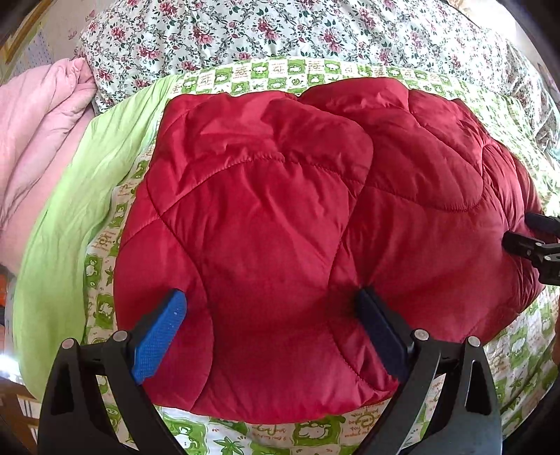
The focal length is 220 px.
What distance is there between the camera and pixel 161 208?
13.7 cm

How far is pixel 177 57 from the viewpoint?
1.165 ft

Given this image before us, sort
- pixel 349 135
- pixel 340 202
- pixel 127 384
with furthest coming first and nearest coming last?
1. pixel 349 135
2. pixel 340 202
3. pixel 127 384

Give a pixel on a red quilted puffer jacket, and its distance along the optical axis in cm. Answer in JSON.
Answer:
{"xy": [280, 209], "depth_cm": 11.9}

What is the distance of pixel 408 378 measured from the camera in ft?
0.147

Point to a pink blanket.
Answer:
[38, 140]

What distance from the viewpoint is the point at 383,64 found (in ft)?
1.191

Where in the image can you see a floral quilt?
(280,35)

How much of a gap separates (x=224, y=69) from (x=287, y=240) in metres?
0.456

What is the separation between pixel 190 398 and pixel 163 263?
8.4cm

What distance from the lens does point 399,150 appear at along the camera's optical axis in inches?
5.00

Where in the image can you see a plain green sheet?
(63, 227)

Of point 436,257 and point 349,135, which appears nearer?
point 436,257

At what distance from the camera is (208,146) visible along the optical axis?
15.8cm

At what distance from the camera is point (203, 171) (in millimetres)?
147

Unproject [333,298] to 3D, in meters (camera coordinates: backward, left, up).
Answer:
(-0.096, -0.030, -0.033)

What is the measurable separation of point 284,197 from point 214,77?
1.399 feet

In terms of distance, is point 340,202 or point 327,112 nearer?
point 340,202

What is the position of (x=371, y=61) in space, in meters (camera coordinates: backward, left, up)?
(-0.362, -0.245, 0.407)

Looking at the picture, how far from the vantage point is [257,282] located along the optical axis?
10.3 centimetres

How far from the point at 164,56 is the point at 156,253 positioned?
511mm
